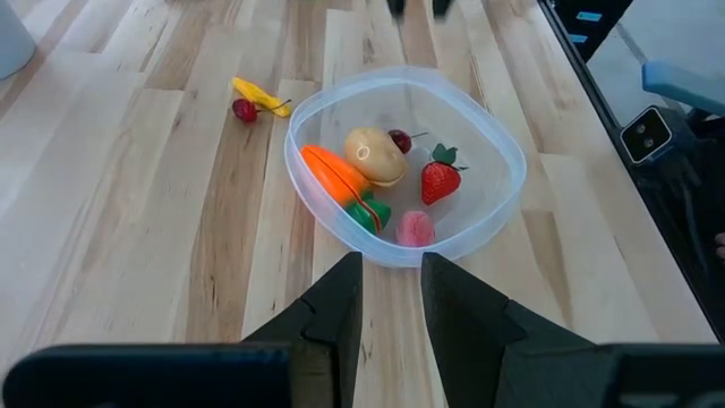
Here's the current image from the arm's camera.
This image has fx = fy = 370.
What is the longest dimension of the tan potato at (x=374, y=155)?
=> 5.9cm
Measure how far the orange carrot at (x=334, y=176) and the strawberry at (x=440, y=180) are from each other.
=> 8.5cm
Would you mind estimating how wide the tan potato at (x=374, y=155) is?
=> 3.9cm
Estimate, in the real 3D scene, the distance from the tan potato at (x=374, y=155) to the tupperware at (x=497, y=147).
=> 13.7cm
